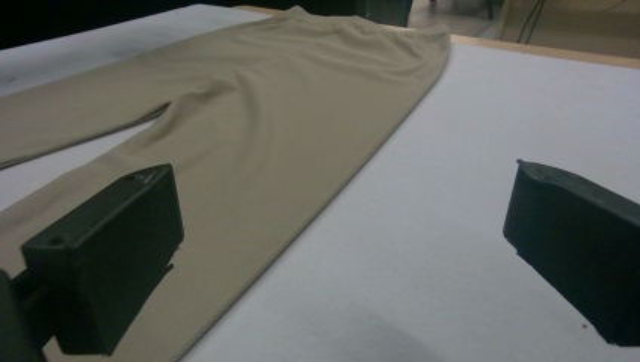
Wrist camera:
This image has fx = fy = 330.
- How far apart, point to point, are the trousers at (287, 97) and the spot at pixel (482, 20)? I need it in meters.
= 3.391
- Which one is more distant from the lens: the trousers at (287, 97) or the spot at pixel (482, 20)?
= spot at pixel (482, 20)
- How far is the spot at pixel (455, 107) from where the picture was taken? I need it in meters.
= 0.271
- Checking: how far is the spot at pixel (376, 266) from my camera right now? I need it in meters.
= 0.155
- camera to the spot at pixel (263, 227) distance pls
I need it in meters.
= 0.178
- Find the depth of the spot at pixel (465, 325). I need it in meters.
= 0.130
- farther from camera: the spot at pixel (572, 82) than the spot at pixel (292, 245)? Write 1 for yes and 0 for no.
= 1
